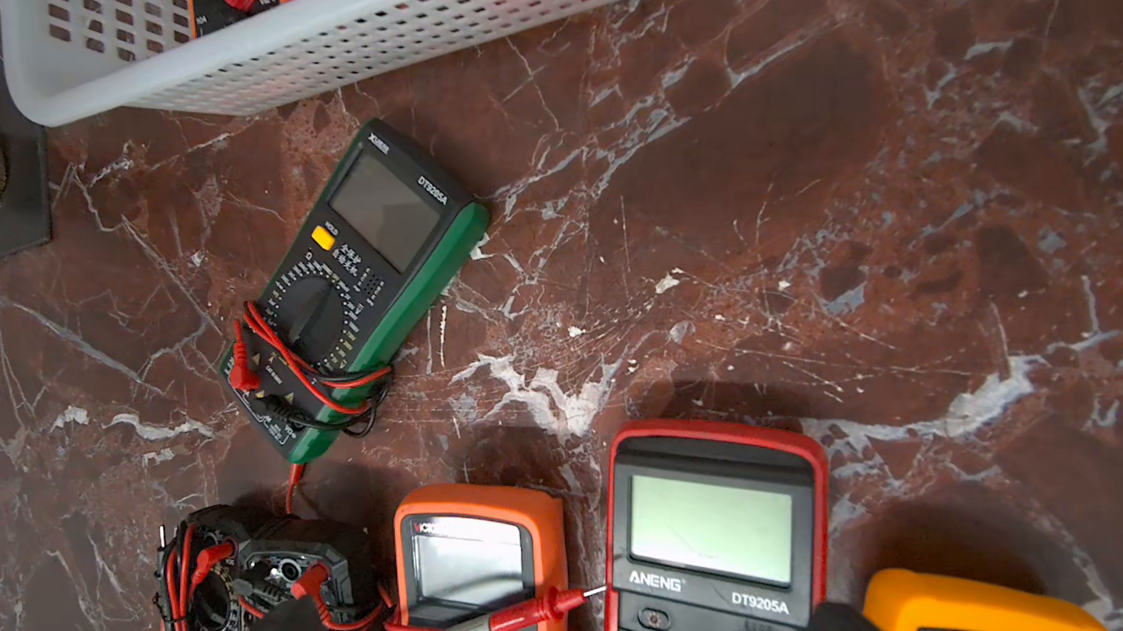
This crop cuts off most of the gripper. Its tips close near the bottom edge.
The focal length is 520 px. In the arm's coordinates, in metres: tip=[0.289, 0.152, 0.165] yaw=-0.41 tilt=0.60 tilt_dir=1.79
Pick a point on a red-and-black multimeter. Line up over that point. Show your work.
Red-and-black multimeter: pixel (715, 509)
Spot straight below the gripper: (675, 465)
Error right in the image ~ 0.017 m
Error up in the image ~ -0.016 m
Image right, in the arm's axes = (cos(yaw), sin(yaw)) = (cos(-0.41), sin(-0.41)) = (0.917, -0.399)
Image up, in the arm's axes = (-sin(yaw), cos(yaw)) = (0.399, 0.917)
Move = error right * image right + error up * image up = 0.017 * (0.917, -0.399) + (-0.016) * (0.399, 0.917) = (0.009, -0.021) m
New position = tip + move = (0.289, 0.152) + (0.009, -0.021) = (0.298, 0.131) m
Length of the move = sqrt(0.009**2 + (-0.021)**2) = 0.023 m
Lined up to begin with (within 0.02 m)? 0.023 >= 0.02, so no
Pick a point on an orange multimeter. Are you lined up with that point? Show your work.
Orange multimeter: pixel (481, 538)
Spot straight below the gripper: (675, 465)
Error right in the image ~ -0.084 m
Error up in the image ~ -0.037 m
Image right, in the arm's axes = (cos(yaw), sin(yaw)) = (cos(-0.41), sin(-0.41)) = (0.917, -0.399)
Image up, in the arm's axes = (-sin(yaw), cos(yaw)) = (0.399, 0.917)
Move = error right * image right + error up * image up = -0.084 * (0.917, -0.399) + (-0.037) * (0.399, 0.917) = (-0.092, 0.000) m
New position = tip + move = (0.289, 0.152) + (-0.092, 0.000) = (0.197, 0.152) m
Length of the move = sqrt((-0.092)**2 + 0.000**2) = 0.092 m
Lined up (within 0.02 m)? 0.092 >= 0.02, so no
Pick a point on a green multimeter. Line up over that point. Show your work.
Green multimeter: pixel (395, 226)
Spot straight below the gripper: (675, 465)
Error right in the image ~ -0.145 m
Error up in the image ~ 0.101 m
Image right, in the arm's axes = (cos(yaw), sin(yaw)) = (cos(-0.41), sin(-0.41)) = (0.917, -0.399)
Image up, in the arm's axes = (-sin(yaw), cos(yaw)) = (0.399, 0.917)
Move = error right * image right + error up * image up = -0.145 * (0.917, -0.399) + 0.101 * (0.399, 0.917) = (-0.093, 0.150) m
New position = tip + move = (0.289, 0.152) + (-0.093, 0.150) = (0.196, 0.302) m
Length of the move = sqrt((-0.093)**2 + 0.150**2) = 0.176 m
Lined up to begin with (within 0.02 m)? 0.176 >= 0.02, so no
